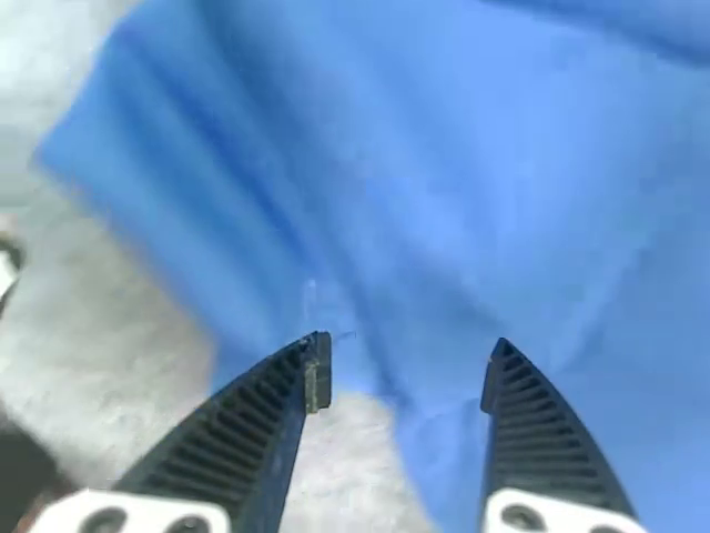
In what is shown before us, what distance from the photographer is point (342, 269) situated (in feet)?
0.546

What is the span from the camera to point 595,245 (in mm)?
158

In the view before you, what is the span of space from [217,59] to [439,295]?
0.324 feet

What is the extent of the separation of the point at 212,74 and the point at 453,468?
17.8 cm

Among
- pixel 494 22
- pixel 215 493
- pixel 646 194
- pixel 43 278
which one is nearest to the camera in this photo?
pixel 215 493

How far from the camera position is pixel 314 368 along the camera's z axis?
11.9 cm

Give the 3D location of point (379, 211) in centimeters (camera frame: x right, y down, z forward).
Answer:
(0.4, -1.7, 15.5)

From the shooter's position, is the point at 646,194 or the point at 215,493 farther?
the point at 646,194

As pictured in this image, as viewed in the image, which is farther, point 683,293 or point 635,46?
point 683,293

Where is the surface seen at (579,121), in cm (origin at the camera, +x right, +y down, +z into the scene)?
(5.9, -4.0, 13.9)

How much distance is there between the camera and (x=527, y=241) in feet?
0.520

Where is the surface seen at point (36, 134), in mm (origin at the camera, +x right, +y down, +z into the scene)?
(-95, -38, 145)

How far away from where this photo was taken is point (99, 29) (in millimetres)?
131

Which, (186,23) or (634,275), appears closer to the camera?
(186,23)

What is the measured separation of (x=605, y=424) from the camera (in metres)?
0.198

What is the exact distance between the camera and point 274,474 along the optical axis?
0.304ft

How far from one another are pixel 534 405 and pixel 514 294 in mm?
72

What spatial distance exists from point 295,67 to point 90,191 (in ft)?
0.246

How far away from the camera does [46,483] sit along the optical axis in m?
0.223

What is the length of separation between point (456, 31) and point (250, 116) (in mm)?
60

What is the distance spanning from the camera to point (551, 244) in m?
0.159

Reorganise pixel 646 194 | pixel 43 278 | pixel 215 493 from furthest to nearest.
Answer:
pixel 43 278 > pixel 646 194 > pixel 215 493

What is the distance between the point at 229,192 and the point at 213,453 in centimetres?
8.7
